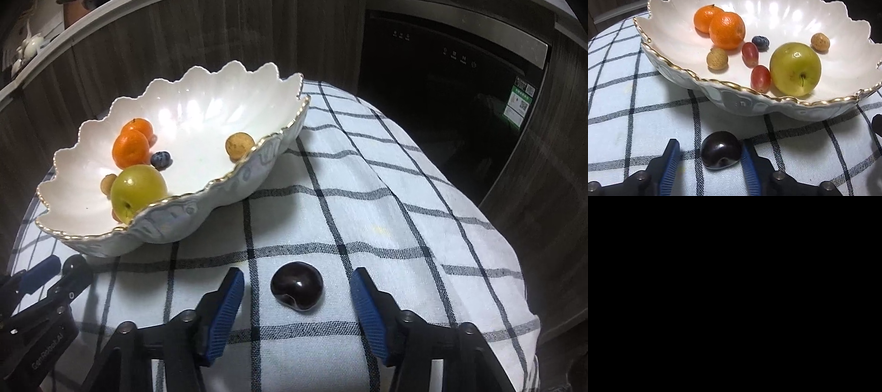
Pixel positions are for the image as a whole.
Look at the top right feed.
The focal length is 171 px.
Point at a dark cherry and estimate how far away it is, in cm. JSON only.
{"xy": [720, 151], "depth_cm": 10.8}
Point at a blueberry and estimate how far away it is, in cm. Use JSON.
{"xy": [760, 42], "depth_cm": 18.5}
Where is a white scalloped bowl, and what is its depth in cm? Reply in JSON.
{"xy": [739, 102], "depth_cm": 8.4}
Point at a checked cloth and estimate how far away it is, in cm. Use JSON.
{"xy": [614, 105], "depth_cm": 16.2}
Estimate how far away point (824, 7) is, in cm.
19.3
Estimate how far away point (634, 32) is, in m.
0.262
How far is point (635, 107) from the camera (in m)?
0.158
